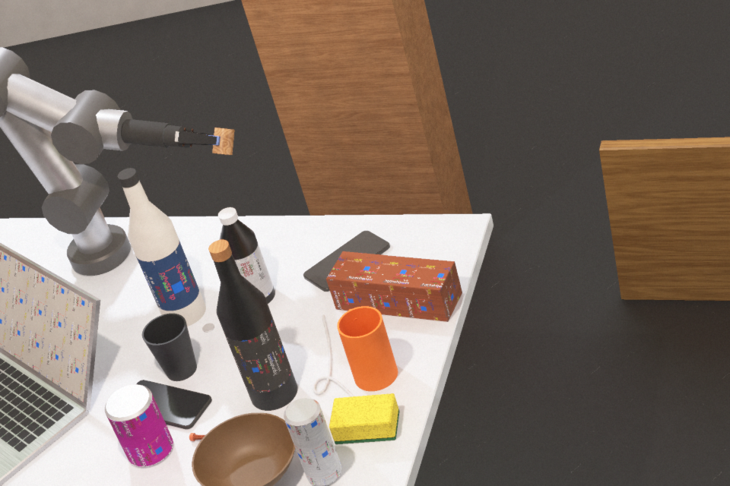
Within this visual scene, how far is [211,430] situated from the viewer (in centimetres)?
200.8

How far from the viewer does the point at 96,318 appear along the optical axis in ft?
6.950

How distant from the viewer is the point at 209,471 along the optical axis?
6.495 feet

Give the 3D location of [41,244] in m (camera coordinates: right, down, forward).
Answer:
(-0.618, 0.004, 2.578)

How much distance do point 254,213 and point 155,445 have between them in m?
2.079

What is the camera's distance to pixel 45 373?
2.234 meters

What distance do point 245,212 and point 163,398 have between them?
6.453ft

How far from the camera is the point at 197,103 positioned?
183.16 inches

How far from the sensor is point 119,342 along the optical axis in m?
2.295

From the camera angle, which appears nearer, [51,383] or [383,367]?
[383,367]

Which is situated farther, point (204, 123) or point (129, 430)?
point (204, 123)

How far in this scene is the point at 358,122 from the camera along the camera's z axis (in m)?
3.389

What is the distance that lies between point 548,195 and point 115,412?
6.751ft

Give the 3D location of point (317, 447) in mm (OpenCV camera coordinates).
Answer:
(-66, 286, 1884)

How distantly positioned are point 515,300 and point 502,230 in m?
0.299

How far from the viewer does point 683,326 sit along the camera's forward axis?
3288mm

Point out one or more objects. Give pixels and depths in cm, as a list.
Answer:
- bottle (245, 252): 221.0 cm

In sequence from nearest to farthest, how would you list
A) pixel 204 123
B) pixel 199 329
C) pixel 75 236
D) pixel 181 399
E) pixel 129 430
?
pixel 129 430, pixel 181 399, pixel 199 329, pixel 75 236, pixel 204 123
